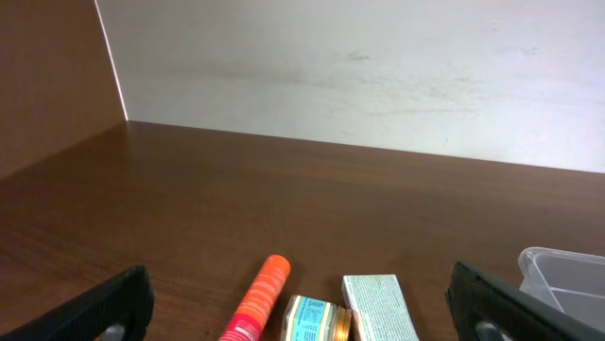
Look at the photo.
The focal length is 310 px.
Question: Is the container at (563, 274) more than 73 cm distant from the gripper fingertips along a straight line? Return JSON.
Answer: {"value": false}

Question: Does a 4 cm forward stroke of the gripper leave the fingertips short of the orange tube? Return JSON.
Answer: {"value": true}

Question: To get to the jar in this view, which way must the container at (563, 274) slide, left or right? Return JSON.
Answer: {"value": "left"}

